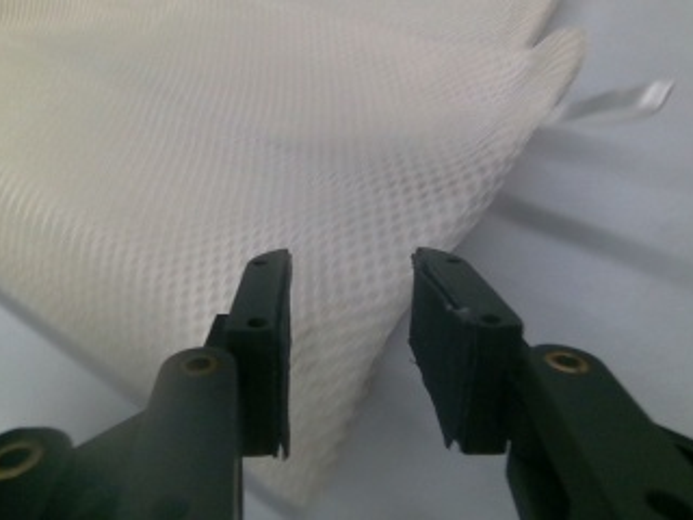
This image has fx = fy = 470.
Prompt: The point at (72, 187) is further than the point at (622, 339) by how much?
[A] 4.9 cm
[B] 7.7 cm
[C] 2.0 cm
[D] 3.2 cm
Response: [A] 4.9 cm

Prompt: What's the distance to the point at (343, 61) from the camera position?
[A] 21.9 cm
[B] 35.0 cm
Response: [A] 21.9 cm

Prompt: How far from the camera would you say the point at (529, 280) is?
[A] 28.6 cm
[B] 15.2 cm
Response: [B] 15.2 cm

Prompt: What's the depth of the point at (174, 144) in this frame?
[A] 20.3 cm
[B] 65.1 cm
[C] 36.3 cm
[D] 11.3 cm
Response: [A] 20.3 cm

